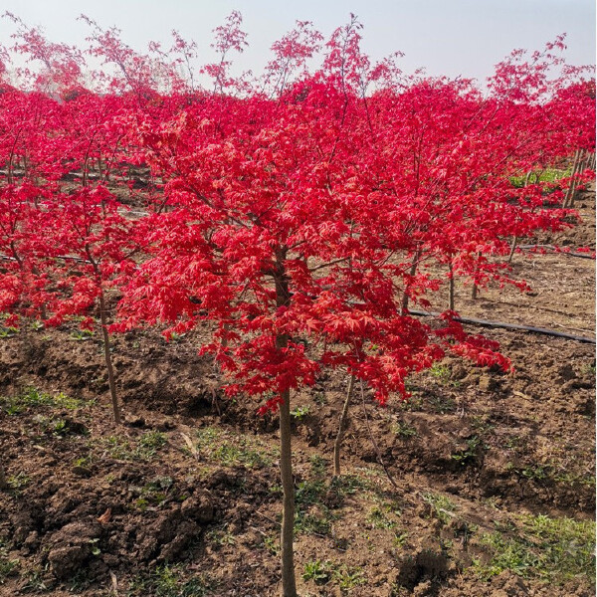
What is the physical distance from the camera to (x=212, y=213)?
14.0 ft

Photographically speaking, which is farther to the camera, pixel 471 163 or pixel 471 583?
pixel 471 163

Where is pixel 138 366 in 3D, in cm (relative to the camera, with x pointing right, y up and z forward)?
(-299, -128, 855)

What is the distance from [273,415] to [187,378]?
1.77 meters

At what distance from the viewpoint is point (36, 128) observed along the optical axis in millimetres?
12055

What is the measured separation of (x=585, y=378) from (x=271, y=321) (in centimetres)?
698

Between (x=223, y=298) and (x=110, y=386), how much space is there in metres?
4.32

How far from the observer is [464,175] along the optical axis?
682 centimetres

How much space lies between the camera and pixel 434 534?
18.1 ft

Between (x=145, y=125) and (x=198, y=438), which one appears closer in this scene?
(x=145, y=125)

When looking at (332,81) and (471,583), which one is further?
(332,81)

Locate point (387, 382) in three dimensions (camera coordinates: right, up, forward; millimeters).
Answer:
(746, -704, 3820)

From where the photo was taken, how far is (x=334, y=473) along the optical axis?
21.6 feet

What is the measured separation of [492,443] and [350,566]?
3144mm

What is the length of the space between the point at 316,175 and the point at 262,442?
15.5 feet

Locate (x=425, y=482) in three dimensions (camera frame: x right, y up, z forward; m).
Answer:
(1.88, -2.73, 6.77)

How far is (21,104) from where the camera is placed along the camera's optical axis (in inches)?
481

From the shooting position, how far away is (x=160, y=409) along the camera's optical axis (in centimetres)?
802

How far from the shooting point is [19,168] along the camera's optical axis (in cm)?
2331

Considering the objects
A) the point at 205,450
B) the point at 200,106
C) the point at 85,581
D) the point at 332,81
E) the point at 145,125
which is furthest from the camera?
the point at 200,106

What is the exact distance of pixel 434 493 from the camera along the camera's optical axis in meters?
6.44

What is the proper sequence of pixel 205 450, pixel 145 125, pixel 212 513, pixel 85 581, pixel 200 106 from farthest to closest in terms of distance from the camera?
pixel 200 106 → pixel 205 450 → pixel 212 513 → pixel 85 581 → pixel 145 125

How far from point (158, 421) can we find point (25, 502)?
238 cm
